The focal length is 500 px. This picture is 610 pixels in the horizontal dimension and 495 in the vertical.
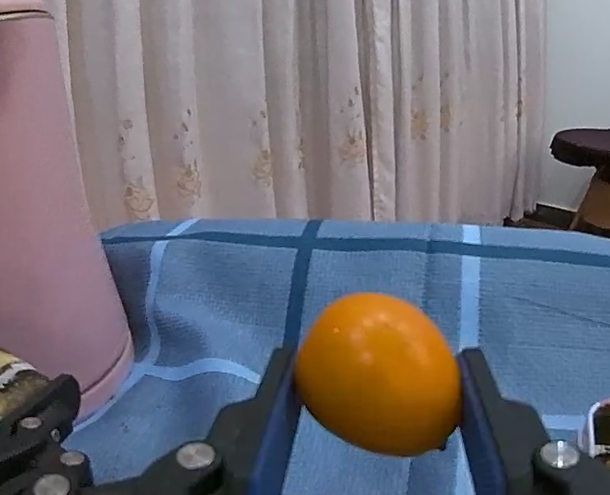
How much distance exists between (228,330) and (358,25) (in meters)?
1.261

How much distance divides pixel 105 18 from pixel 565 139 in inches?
68.08

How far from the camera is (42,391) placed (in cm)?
15.8

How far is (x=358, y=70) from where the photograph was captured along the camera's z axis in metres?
1.265

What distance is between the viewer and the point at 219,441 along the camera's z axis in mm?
84

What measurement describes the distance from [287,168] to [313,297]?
1.036 metres

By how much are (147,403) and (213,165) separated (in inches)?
37.96

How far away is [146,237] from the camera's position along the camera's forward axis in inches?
13.86

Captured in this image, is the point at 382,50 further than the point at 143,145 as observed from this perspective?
Yes

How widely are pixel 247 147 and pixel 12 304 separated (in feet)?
3.307

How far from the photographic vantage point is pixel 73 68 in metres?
0.876

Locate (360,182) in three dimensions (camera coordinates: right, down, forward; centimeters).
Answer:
(15.7, -18.7, 139.4)

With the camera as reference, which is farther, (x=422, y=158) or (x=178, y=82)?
(x=422, y=158)

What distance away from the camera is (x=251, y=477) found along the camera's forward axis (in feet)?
0.242

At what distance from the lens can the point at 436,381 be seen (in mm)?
99

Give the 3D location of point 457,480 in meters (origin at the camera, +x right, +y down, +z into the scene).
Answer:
(0.062, 0.099, 0.185)

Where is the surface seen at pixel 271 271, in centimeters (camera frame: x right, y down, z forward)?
(-2.2, 1.5, 31.3)

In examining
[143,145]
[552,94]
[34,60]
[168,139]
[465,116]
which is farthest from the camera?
[552,94]

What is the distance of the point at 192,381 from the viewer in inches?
10.57

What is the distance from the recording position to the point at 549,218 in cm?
227.5

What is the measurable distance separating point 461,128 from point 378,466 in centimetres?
183.6

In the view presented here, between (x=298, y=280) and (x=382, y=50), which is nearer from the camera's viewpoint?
(x=298, y=280)

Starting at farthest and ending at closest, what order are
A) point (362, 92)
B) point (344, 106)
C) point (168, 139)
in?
point (362, 92) → point (344, 106) → point (168, 139)
